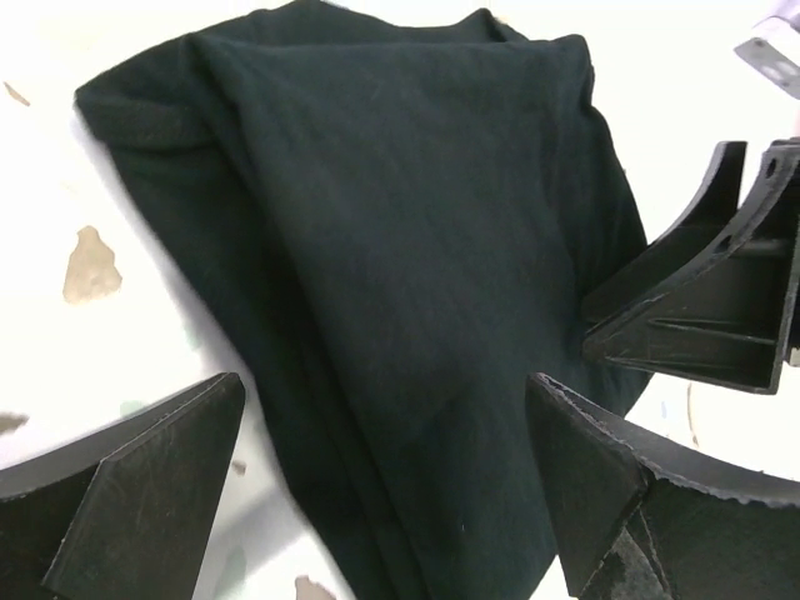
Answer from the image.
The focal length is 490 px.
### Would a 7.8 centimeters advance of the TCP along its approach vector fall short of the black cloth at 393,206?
No

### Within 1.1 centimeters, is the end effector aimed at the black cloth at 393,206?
No

